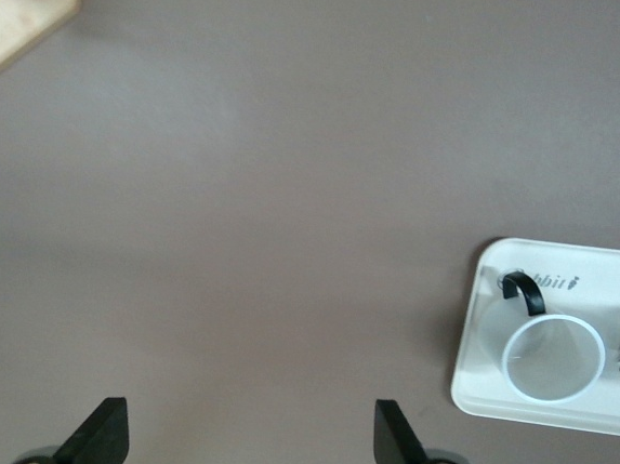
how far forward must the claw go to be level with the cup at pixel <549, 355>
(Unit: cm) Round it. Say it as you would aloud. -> Twenty-nine centimetres.
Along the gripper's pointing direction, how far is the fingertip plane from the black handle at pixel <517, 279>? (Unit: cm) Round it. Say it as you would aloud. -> Twenty-six centimetres.
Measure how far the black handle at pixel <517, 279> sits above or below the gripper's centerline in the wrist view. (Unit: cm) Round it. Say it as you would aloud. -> Up by two centimetres.
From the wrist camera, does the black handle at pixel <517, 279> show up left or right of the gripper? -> Right.
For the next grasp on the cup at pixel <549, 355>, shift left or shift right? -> Right.
